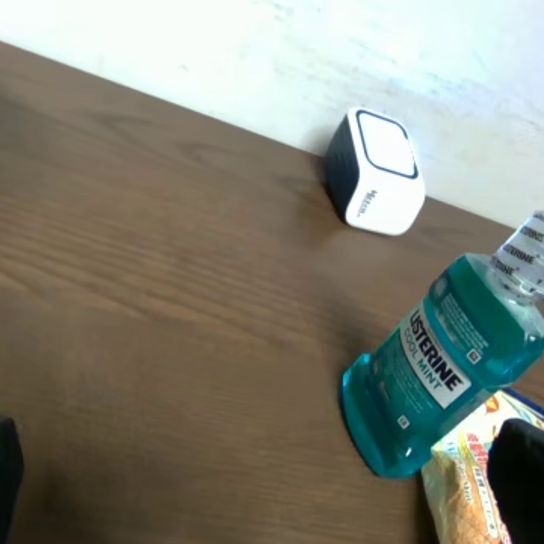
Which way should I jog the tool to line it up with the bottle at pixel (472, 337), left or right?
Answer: right
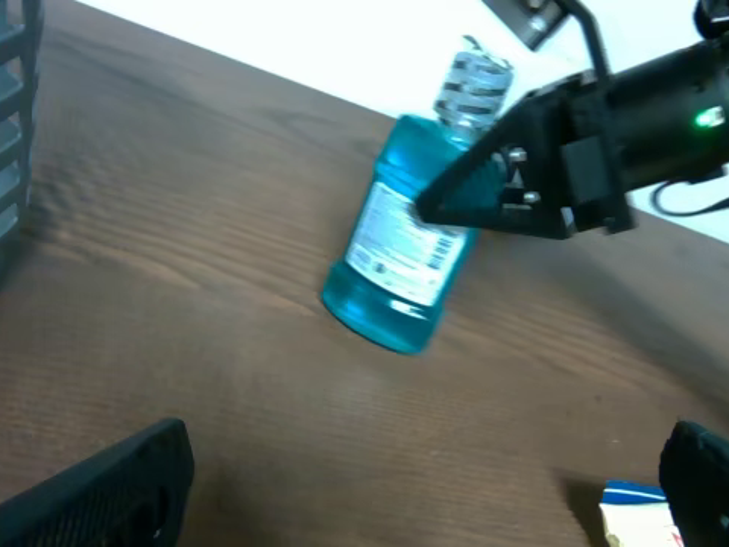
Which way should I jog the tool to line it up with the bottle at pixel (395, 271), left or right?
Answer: left
